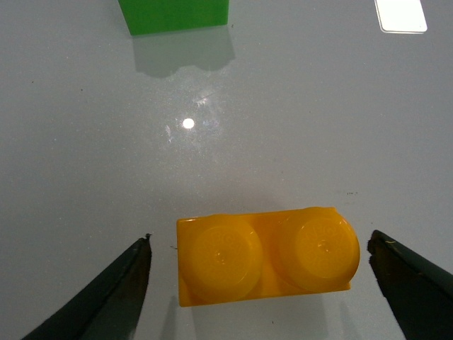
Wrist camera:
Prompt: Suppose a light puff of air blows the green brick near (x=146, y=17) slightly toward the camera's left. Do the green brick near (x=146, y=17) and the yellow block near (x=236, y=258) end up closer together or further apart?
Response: Further apart.

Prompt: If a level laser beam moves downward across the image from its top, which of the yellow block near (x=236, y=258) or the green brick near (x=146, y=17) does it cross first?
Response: The green brick.

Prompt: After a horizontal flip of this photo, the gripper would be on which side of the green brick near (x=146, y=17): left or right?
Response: Left.

